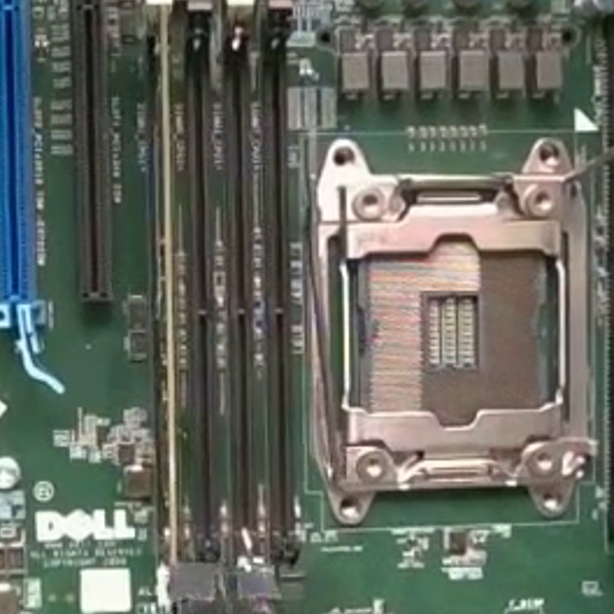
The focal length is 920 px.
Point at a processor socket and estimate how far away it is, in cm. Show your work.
Position in the image: (450, 308)
Endpoints: (445, 177), (452, 486)
Apparent span = sqrt((452 - 445)**2 + (486 - 177)**2) = 309 px
Actual span ~ 8.2 cm
Distance from the camera = focal length * actual span / apparent span = 920 * 8.2 / 309 = 24.4 cm
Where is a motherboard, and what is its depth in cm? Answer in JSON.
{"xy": [182, 250], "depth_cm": 24.2}
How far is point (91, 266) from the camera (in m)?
0.235
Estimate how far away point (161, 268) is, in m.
0.240
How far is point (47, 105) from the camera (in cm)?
24.2
